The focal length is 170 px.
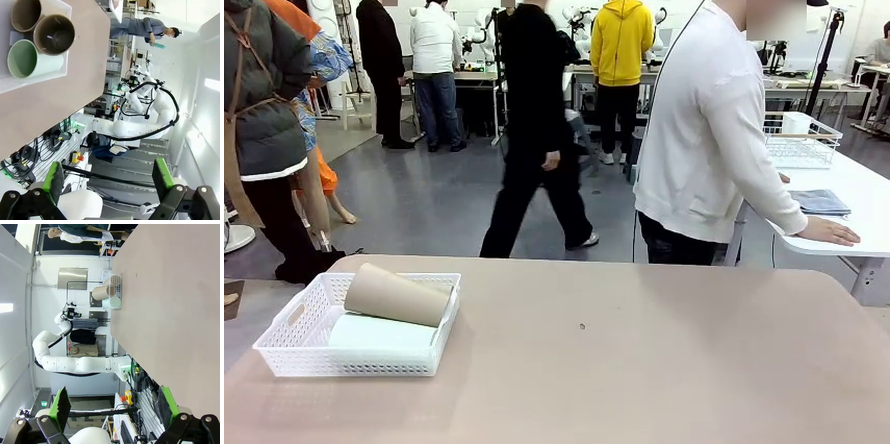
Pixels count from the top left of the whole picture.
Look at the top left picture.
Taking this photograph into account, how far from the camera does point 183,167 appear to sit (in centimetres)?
344.3

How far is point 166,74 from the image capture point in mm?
4566

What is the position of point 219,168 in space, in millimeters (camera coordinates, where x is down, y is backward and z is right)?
(895, -2072, 1716)

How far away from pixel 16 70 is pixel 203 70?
3937 mm

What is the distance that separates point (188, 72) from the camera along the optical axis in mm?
4228

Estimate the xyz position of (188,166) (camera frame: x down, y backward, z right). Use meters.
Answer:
(1.220, -3.230, 1.724)

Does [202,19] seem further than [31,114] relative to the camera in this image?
Yes

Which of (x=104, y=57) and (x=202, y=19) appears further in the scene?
(x=202, y=19)

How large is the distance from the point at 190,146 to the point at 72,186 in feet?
9.820

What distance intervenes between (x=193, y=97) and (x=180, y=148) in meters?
1.307

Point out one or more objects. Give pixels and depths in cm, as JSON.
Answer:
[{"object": "cups", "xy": [41, 39], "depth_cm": 30.5}]

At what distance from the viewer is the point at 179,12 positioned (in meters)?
3.740

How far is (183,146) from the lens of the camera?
373.8cm

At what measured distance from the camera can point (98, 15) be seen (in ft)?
2.723

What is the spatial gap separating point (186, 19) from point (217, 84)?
7.336ft

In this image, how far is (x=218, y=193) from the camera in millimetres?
1871

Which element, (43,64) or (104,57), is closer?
(43,64)

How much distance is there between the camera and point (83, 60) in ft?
2.501
